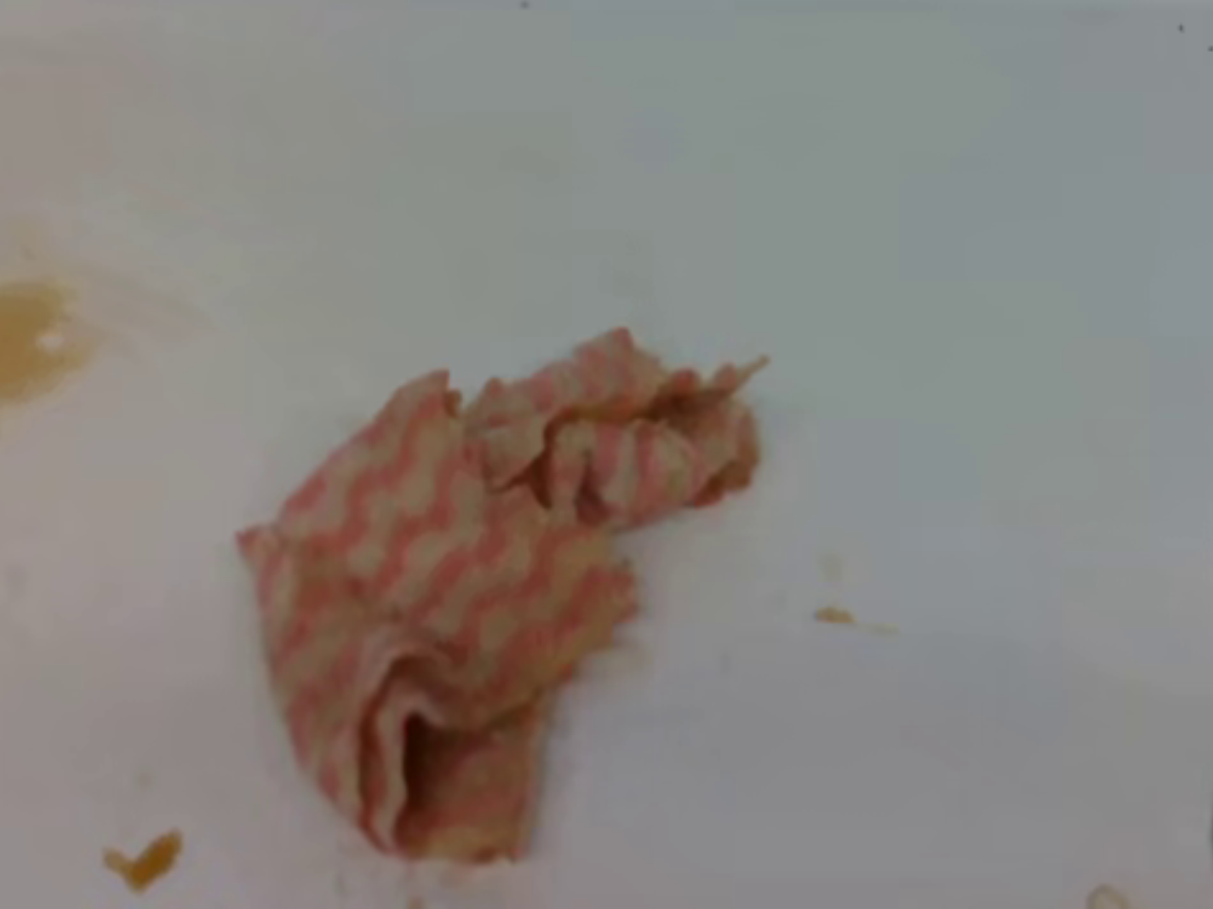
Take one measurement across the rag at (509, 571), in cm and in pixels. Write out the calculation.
Actual size ≈ 8.0 cm
Edge pixels: (328, 460), (615, 636)
Size in the image = √((615 - 328)² + (636 - 460)²) = 337 px
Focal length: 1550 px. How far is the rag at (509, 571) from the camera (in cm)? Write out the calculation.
Depth = focal length × actual size / size in the image = 1550 × 8.0 / 337 = 36.8 cm
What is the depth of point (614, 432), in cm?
36.1
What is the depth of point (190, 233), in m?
0.495
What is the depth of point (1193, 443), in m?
0.411
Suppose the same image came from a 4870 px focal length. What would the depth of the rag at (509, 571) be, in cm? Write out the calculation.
Depth = focal length × actual size / size in the image = 4870 × 8.0 / 337 = 115.6 cm
